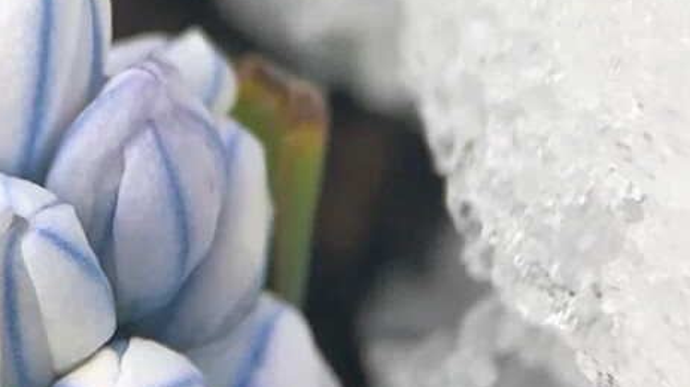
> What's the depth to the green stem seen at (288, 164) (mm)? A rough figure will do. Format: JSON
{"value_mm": 165}
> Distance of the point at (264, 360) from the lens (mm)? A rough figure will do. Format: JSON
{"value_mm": 154}
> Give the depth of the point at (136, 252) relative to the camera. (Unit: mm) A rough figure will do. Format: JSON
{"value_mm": 149}
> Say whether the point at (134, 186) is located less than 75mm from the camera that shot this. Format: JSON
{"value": false}
